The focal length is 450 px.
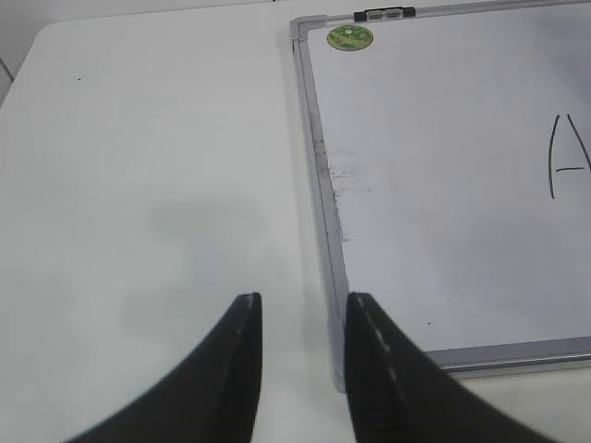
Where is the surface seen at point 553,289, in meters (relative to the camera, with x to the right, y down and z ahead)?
(0.184, 0.059, 0.327)

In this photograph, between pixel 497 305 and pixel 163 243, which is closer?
pixel 497 305

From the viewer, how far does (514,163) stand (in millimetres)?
406

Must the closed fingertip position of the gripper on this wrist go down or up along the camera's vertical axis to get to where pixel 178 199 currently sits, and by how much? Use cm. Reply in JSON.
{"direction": "up", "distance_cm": 3.7}

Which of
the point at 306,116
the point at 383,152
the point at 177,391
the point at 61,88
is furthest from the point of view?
the point at 61,88

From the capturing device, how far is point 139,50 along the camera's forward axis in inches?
22.43

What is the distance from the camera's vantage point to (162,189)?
1.367 ft

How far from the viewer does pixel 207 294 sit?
13.55 inches

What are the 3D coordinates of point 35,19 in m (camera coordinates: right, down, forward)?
(-0.355, -0.254, 0.625)

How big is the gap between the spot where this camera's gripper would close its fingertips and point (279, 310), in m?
0.22

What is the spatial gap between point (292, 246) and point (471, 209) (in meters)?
0.15

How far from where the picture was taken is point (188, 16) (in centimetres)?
61.5

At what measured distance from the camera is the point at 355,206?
0.39 meters

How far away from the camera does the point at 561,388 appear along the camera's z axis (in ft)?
0.94

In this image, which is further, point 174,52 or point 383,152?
point 174,52

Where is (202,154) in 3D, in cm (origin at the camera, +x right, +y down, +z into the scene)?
(-9.1, -5.0, 44.3)

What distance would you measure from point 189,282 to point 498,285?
0.752 ft

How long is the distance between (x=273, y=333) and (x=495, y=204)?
0.691ft

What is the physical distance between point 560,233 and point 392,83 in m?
0.23

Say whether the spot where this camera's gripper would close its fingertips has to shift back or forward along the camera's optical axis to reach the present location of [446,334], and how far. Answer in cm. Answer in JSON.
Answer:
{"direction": "forward", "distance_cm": 19.0}

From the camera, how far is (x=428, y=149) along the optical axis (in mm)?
425

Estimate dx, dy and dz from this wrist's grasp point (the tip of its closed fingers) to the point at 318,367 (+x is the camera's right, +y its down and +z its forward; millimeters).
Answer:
(13, 76, 183)

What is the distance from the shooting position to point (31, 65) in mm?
562

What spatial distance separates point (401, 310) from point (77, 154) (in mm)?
344

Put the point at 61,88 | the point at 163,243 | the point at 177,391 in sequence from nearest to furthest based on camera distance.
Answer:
the point at 177,391, the point at 163,243, the point at 61,88

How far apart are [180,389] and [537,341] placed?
11.68 inches

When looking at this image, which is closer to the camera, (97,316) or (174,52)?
(97,316)
